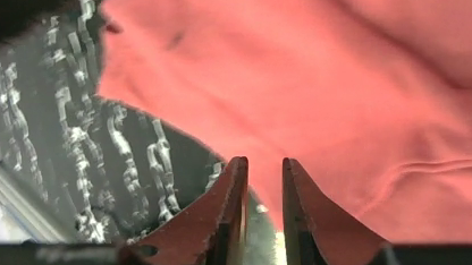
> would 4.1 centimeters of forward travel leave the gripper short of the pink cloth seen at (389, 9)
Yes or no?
Yes.
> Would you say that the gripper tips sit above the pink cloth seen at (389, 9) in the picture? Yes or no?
No.
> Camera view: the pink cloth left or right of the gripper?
right
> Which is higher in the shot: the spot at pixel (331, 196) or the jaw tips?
The jaw tips.
